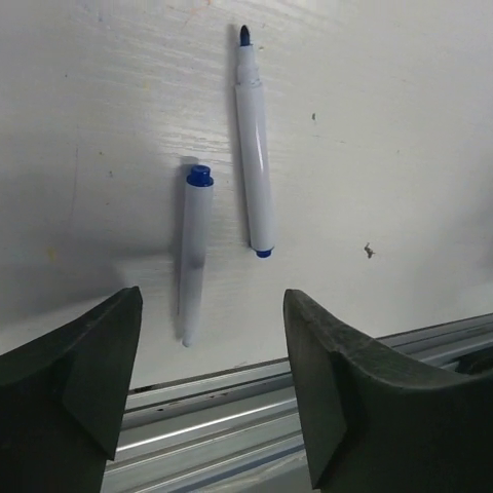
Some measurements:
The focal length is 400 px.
In camera coordinates, the blue cap at (198,177) has a depth of 140 millimetres.
In the gripper's forward direction, the gap from the tips to the white pen at (251,108) measures 42 millimetres.
Centering the tool tip on the blue cap at (198,177) calls for a sideways translation of 4 millimetres left.
With respect to the gripper tips, the lateral displacement of the white pen at (251,108) is 14 millimetres right.
